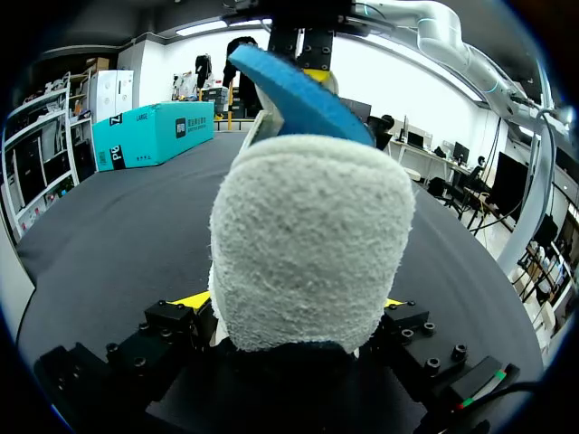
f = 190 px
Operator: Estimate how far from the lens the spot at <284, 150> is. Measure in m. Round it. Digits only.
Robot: 0.04
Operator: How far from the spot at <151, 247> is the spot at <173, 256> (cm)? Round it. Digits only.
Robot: 3
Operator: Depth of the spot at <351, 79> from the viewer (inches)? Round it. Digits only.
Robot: 94
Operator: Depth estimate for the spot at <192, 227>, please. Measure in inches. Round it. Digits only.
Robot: 8
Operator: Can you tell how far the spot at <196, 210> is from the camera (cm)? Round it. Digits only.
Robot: 22
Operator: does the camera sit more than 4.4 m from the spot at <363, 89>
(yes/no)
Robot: no
